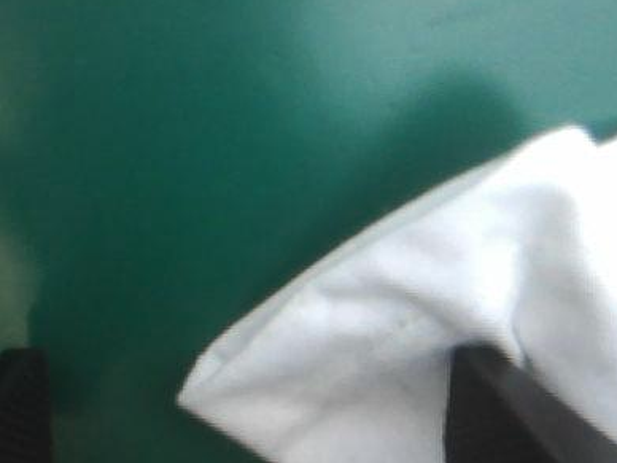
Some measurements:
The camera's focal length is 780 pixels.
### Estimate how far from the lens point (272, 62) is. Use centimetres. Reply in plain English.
The distance from the camera to point (272, 62) comes out to 11.2 centimetres.

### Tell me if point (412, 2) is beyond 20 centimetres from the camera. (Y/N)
N.

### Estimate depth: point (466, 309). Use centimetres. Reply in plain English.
The distance from the camera to point (466, 309) is 11.7 centimetres.

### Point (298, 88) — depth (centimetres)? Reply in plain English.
The range from the camera to point (298, 88) is 11.4 centimetres.

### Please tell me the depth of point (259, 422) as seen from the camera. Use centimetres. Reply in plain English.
Point (259, 422) has a depth from the camera of 12.6 centimetres.

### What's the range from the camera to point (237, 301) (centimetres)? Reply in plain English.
The estimated depth of point (237, 301) from the camera is 12.5 centimetres.

